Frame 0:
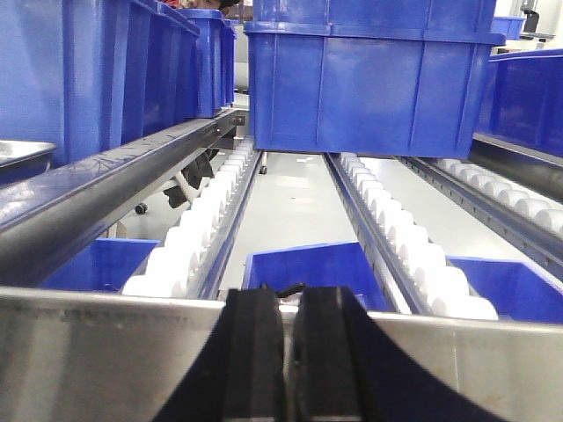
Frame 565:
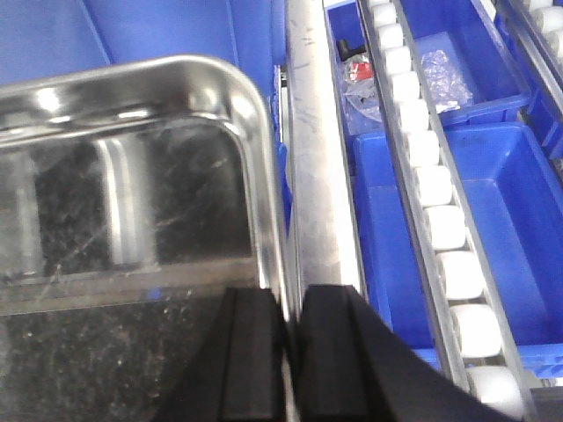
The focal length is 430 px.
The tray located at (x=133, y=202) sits 22 cm from the camera.
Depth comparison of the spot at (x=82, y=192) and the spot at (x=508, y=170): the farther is the spot at (x=508, y=170).
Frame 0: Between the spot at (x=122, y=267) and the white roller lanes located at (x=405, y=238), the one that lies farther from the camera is the spot at (x=122, y=267).
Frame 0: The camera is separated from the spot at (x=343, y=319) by 10 cm.
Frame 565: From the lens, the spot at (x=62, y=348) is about 20 cm away.
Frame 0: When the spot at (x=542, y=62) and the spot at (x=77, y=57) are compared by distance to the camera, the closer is the spot at (x=77, y=57).
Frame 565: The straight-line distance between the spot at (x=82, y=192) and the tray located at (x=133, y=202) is 3 cm.
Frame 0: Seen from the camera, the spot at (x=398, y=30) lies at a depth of 59 cm.
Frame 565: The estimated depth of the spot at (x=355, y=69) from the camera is 95 cm.
